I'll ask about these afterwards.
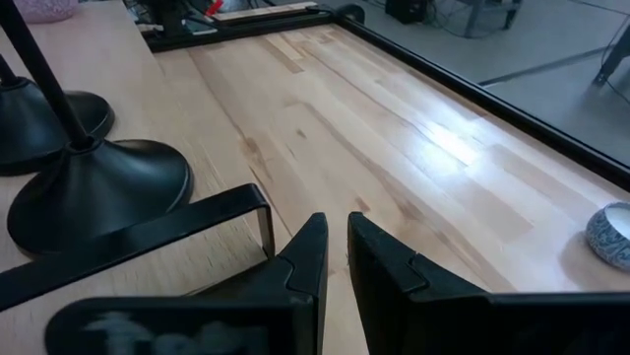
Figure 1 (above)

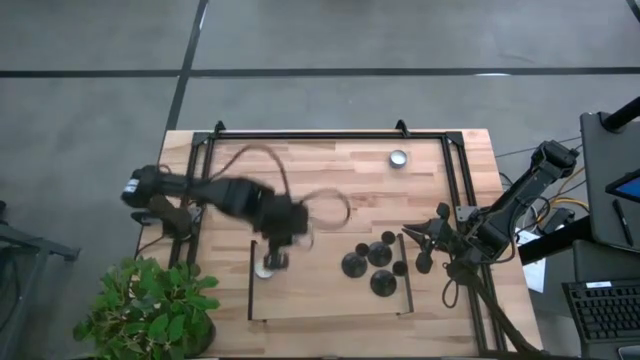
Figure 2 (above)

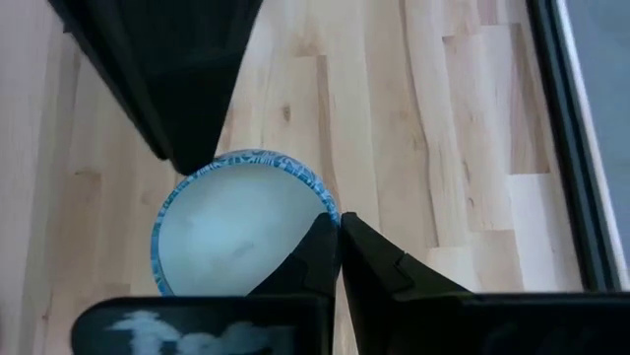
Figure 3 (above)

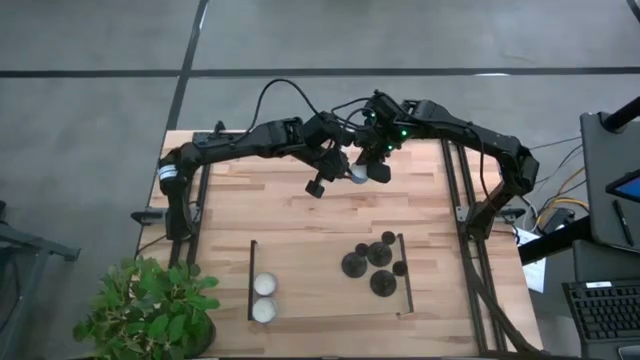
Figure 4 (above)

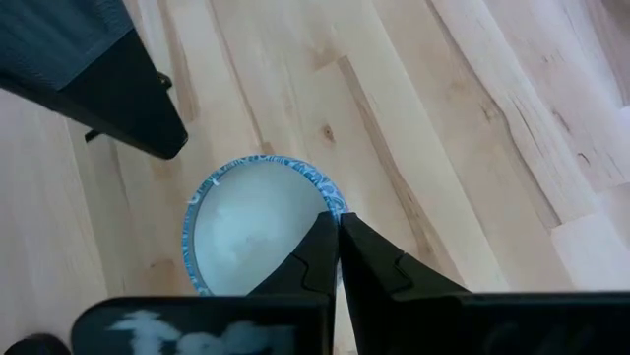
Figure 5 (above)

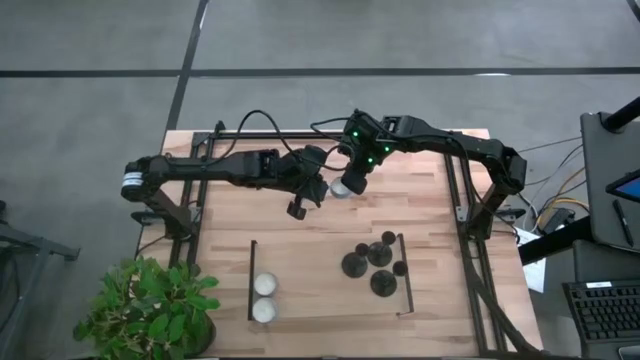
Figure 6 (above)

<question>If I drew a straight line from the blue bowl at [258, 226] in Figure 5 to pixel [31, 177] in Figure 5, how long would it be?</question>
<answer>~219 millimeters.</answer>
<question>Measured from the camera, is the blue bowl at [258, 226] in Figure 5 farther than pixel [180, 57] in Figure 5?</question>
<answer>No.</answer>
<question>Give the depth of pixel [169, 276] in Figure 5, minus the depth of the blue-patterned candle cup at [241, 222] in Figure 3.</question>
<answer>252 millimeters.</answer>
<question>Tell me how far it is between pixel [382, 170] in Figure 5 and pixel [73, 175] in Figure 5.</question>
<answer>~247 millimeters.</answer>
